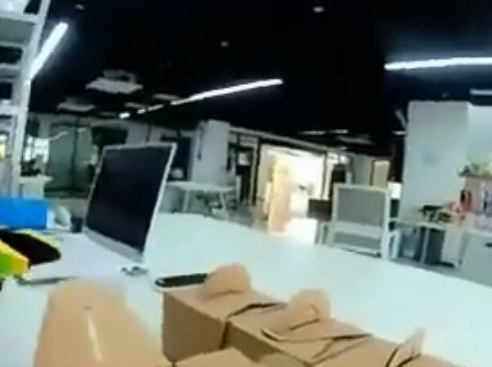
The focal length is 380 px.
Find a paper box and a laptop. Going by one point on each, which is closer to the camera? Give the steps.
Paper box: at (199, 312), depth ≈ 34.9 cm
Laptop: at (127, 195), depth ≈ 81.9 cm
Comparison: 34.9 < 81.9
Answer: paper box
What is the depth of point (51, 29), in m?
3.603
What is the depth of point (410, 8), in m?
2.584
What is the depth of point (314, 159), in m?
5.176
